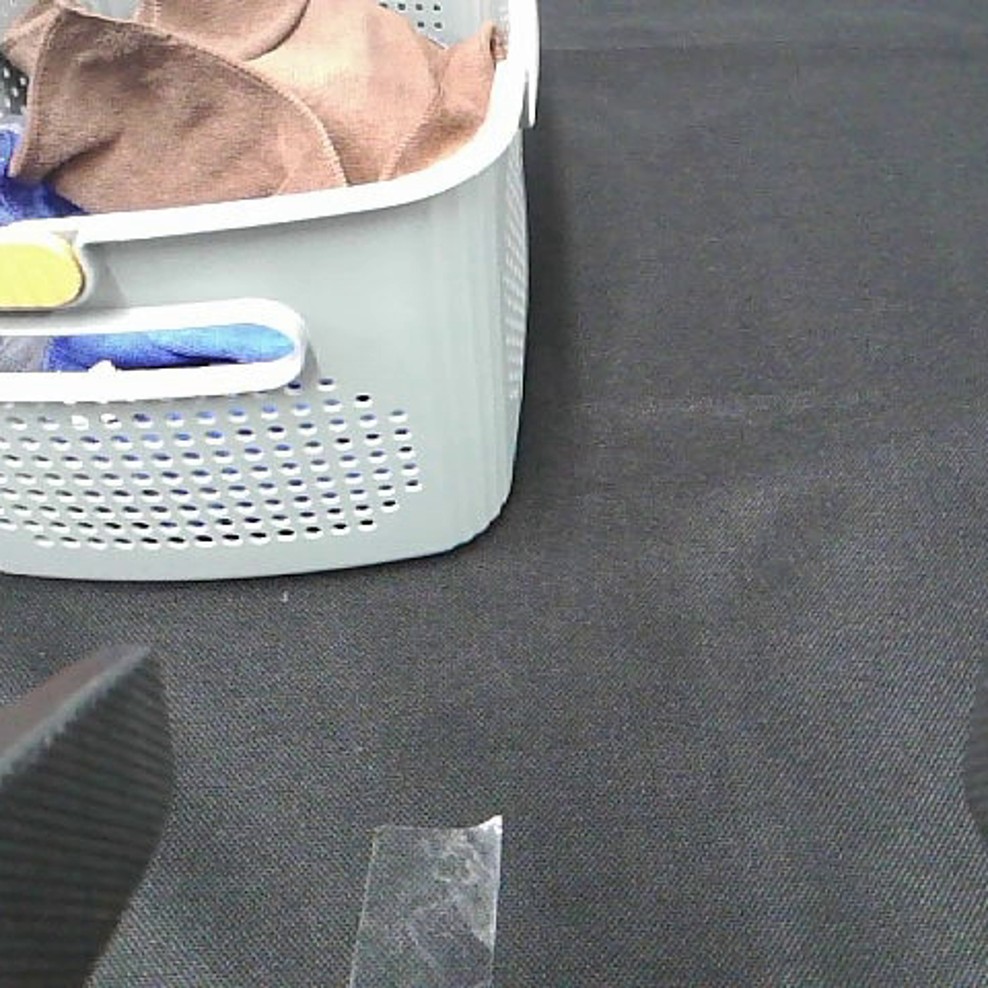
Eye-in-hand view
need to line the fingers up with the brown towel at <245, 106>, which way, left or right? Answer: left
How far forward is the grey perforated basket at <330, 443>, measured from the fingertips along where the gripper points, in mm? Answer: 230mm
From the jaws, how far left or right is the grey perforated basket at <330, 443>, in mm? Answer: 80mm to the left
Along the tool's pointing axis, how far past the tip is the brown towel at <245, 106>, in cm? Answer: 38.2cm
